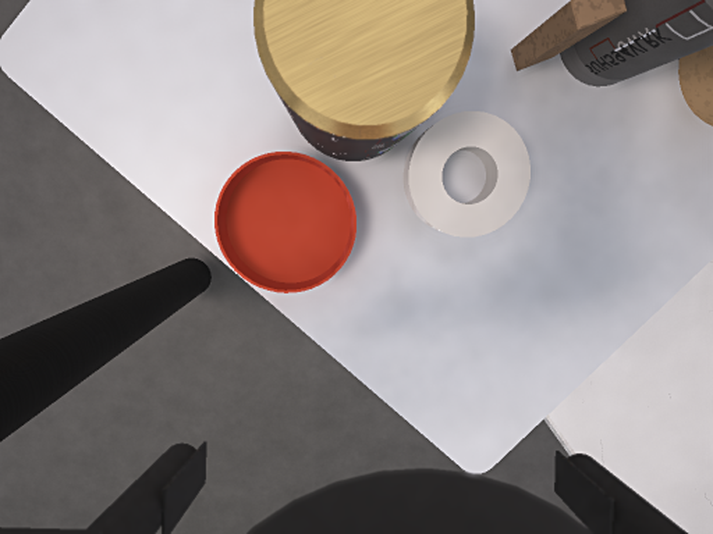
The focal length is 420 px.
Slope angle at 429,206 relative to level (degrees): 0
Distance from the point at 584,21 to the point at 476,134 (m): 0.068
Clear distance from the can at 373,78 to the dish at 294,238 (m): 0.005
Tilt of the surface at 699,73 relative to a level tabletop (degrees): 87
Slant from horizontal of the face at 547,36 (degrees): 90
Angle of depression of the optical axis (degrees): 80
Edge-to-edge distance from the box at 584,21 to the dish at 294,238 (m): 0.121
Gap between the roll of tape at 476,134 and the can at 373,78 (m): 0.008
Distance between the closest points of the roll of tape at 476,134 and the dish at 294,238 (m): 0.032
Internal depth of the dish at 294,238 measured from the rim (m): 0.015
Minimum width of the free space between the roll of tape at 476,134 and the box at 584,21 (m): 0.033
